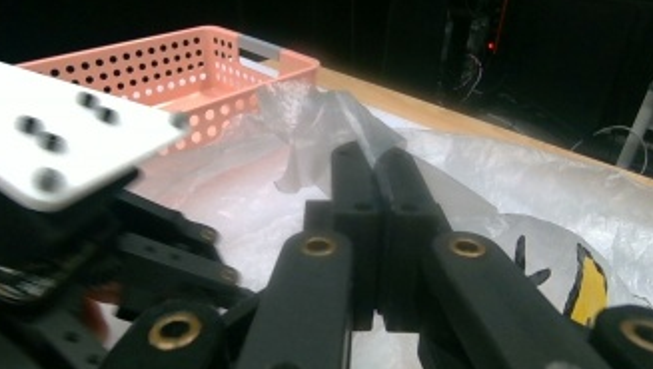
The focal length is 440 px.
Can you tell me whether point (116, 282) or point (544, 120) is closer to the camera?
point (116, 282)
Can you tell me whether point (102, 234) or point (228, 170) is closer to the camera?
point (102, 234)
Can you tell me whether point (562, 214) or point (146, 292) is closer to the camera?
point (146, 292)
